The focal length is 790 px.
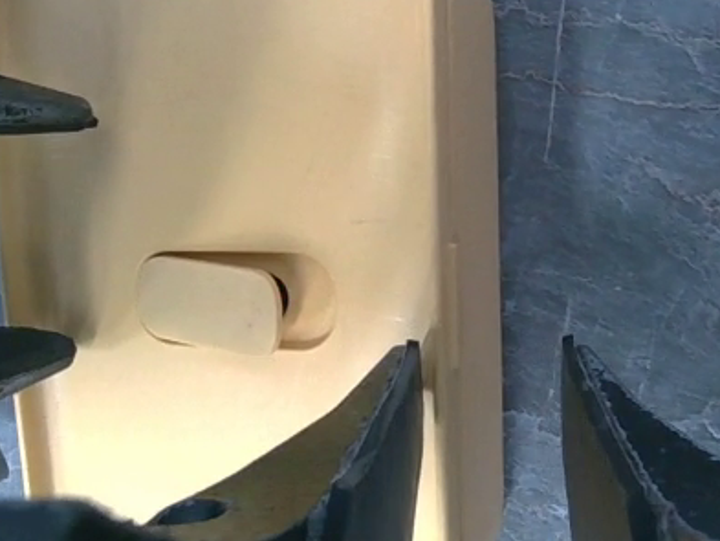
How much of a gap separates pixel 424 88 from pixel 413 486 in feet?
0.235

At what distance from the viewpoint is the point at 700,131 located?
0.563 ft

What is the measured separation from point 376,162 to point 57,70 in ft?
0.242

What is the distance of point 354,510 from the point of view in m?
0.083

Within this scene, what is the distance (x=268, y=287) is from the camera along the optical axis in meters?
0.162

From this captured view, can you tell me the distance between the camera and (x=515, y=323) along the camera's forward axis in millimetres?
197

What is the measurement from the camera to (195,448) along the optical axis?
18.0 centimetres

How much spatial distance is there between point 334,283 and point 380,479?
68mm

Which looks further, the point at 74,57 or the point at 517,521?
the point at 517,521

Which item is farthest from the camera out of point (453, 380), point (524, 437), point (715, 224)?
point (524, 437)

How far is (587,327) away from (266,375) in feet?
0.253

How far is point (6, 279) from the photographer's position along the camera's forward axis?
188mm

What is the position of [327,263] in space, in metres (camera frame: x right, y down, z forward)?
(-0.006, -0.001, 0.162)

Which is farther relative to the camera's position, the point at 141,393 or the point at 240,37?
the point at 141,393

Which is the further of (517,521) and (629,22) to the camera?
(517,521)

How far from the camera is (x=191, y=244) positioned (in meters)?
0.175

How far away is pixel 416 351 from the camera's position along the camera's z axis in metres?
0.140

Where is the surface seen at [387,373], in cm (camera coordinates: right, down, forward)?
(0.5, 1.6, 12.8)

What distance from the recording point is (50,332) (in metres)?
0.186

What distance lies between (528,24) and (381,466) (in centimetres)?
12.5

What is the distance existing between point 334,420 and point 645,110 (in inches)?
4.47

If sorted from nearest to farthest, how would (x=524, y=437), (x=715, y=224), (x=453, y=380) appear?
(x=453, y=380)
(x=715, y=224)
(x=524, y=437)

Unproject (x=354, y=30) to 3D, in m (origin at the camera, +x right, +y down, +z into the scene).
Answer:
(-0.001, -0.046, 0.153)
